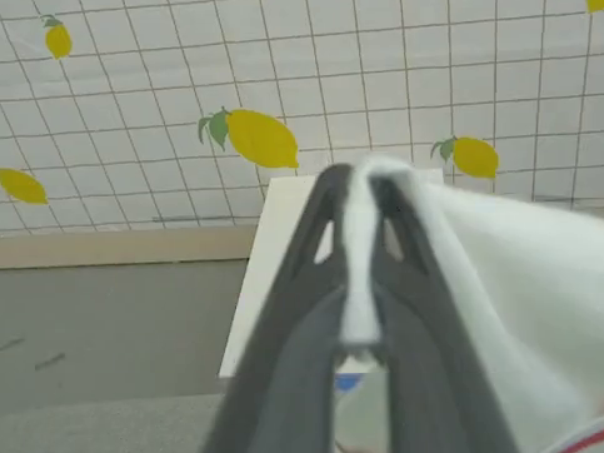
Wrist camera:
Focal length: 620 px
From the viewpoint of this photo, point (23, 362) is 83.5 cm away.
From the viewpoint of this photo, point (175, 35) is 66.9 cm away.
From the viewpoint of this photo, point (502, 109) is 69.1 cm away.
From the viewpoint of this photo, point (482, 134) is 71.5 cm away.
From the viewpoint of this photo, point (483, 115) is 69.9 cm away.
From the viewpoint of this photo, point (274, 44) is 66.5 cm away.
